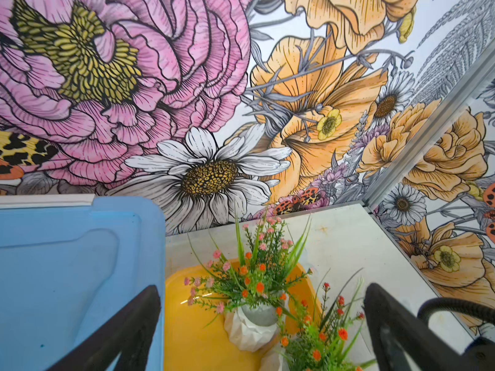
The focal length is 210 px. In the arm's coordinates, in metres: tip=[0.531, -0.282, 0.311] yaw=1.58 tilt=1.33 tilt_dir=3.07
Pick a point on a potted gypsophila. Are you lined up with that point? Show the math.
Potted gypsophila: at (249, 285)
Going straight down, the gripper lands at: (222, 357)
Gap right in the picture ≈ 0.028 m
Gap up in the picture ≈ 0.074 m
Picture right, in the arm's axes = (cos(yaw), sin(yaw)) = (cos(1.58), sin(1.58)) = (-0.009, 1.000)
Picture up, in the arm's axes = (-sin(yaw), cos(yaw)) = (-1.000, -0.009)
Move = gap right · picture right + gap up · picture up = 0.028 · (-0.009, 1.000) + 0.074 · (-1.000, -0.009) = (-0.074, 0.027) m
New position = tip + move = (0.531, -0.282) + (-0.074, 0.027) = (0.457, -0.255) m
Length of the move = √((-0.074)² + 0.027²) = 0.079 m
Lined up (within 0.02 m)? 0.079 ≥ 0.02, so no
